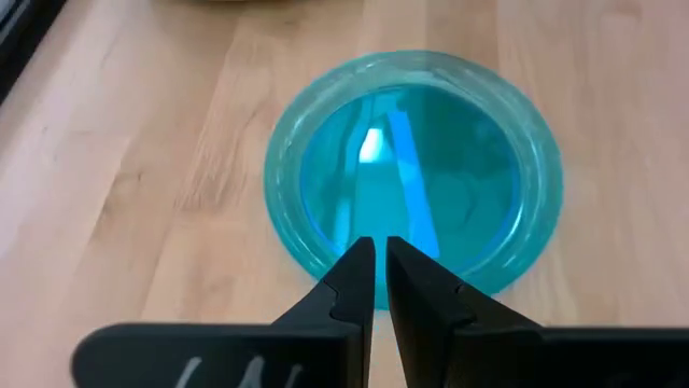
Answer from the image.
Roughly how far is the spot at pixel (595,205) from the spot at pixel (329,147) in the actual scene? No need to be exact. -> Approx. 149 mm
the spot at pixel (231,162) vs the spot at pixel (595,205), which is further away -> The spot at pixel (231,162)
Estimate the distance that separates the spot at pixel (129,160) and the spot at pixel (550,157). No need to be exact. -> Approx. 255 mm
How far apart, point to point, are the spot at pixel (231,162) and the spot at pixel (549,154)? No need to be exact. -> Approx. 186 mm
